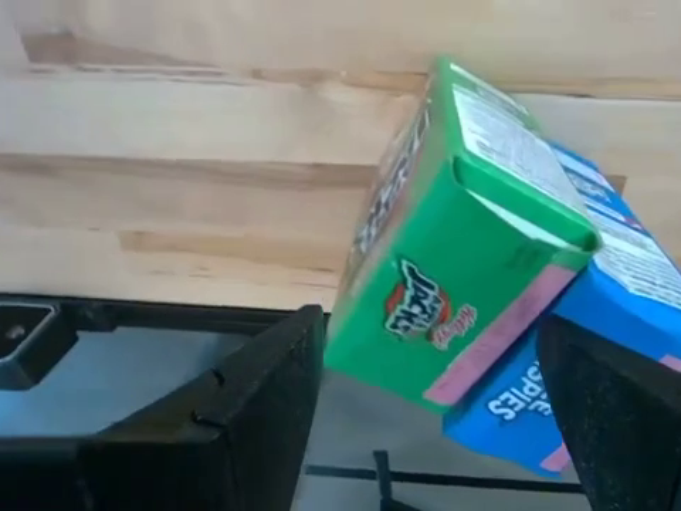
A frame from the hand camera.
Prompt: Tell me the distance between the camera and the point at (x=525, y=321).
Response: Around 11.0 centimeters

Prompt: please estimate depth for the point at (x=329, y=27)
Response: Around 19.4 centimeters

Prompt: i need the depth for the point at (x=67, y=162)
Response: Around 25.3 centimeters

Prompt: Now find how far the point at (x=515, y=63) is from the point at (x=396, y=80).
Response: Around 5.1 centimeters

Prompt: Determine whether the point at (x=178, y=307) is positioned at a distance of less than 51 centimeters from the camera. Reply YES or NO.
Response: YES

Prompt: i need the depth for the point at (x=515, y=63)
Response: Around 18.6 centimeters

